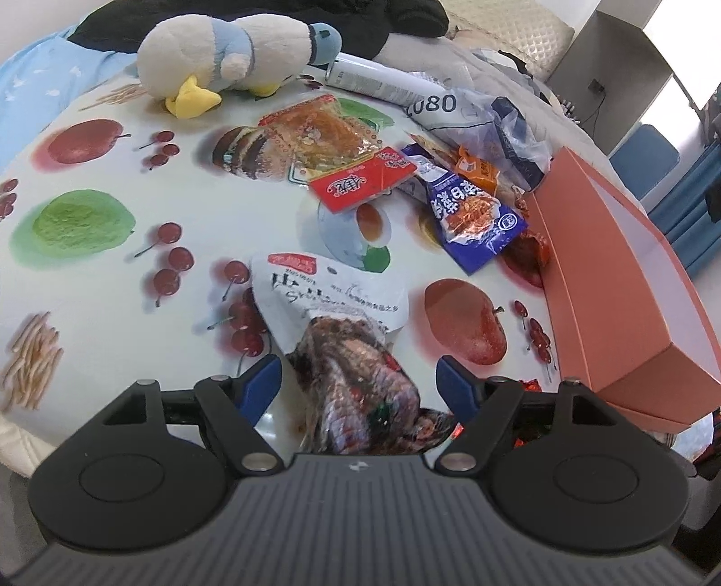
What's the spatial distance between the fruit-print tablecloth located at x=90, y=271 and the point at x=265, y=237? No need to be exact. Say it as you would aloud.
thirteen centimetres
Which of the fruit-print tablecloth located at x=90, y=271 or the point at x=265, y=237 is the shorter distance from the camera?
the fruit-print tablecloth located at x=90, y=271
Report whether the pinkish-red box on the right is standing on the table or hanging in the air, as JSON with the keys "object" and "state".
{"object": "pinkish-red box", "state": "standing on the table"}
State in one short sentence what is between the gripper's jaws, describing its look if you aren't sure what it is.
A crumpled, shiny, dark reddish-brown and white packet is between the gripper's jaws.
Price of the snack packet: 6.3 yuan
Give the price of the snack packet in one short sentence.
The snack packet costs 6.3 yuan.
Which lies at a shorter distance from the camera: the point at x=494, y=396 or the point at x=485, y=239?
the point at x=494, y=396
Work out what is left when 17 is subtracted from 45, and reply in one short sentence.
Subtracting 17 from 45 leaves 28.
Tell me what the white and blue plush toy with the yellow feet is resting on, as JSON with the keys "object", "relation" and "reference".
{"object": "plush toy", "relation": "on", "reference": "printed tablecloth"}
